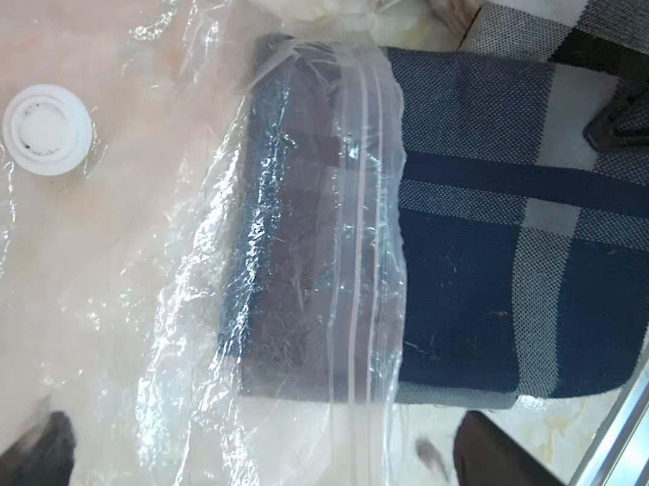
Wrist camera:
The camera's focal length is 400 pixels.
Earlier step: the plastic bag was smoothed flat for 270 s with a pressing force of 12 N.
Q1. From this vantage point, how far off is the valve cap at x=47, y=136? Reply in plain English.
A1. Estimated at 0.241 m.

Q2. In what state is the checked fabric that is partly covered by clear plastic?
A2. Folded

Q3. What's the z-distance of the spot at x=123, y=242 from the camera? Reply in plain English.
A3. Estimated at 0.267 m.

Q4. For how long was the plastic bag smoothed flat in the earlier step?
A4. The plastic bag was smoothed flat for 270 s.

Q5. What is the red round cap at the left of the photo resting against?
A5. The cap is white, not red; it is on clear plastic.

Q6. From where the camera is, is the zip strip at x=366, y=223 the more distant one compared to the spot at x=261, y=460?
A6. No.

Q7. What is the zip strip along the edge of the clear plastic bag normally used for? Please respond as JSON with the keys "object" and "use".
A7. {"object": "zip strip", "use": "sealing and reopening the bag"}

